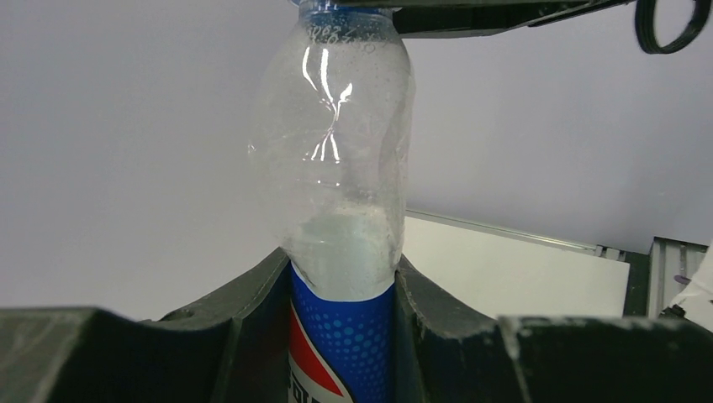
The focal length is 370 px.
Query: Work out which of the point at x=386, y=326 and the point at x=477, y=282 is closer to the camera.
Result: the point at x=386, y=326
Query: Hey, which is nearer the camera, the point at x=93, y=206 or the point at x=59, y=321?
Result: the point at x=59, y=321
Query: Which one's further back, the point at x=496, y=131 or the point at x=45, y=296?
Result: the point at x=496, y=131
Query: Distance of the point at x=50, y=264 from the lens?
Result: approx. 53.8 cm
